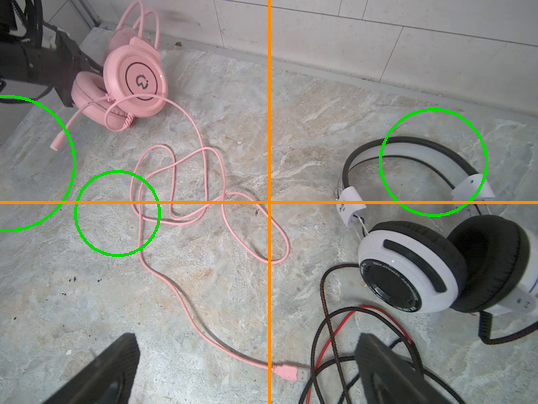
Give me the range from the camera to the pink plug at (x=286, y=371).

0.282 meters.

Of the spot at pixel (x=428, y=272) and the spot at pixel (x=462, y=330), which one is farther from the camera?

The spot at pixel (x=462, y=330).

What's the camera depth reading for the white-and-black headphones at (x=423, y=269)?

0.229 meters.

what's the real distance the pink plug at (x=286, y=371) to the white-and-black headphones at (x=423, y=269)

0.196 meters.

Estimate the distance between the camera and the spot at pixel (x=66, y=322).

0.315 meters.

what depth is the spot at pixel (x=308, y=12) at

0.411 meters.

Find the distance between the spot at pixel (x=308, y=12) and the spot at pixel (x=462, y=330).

0.487 meters.

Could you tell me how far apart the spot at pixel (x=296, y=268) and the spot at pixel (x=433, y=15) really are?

0.380 meters.

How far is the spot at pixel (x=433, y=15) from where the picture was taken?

0.360 meters.

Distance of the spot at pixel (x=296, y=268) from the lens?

0.328 meters.

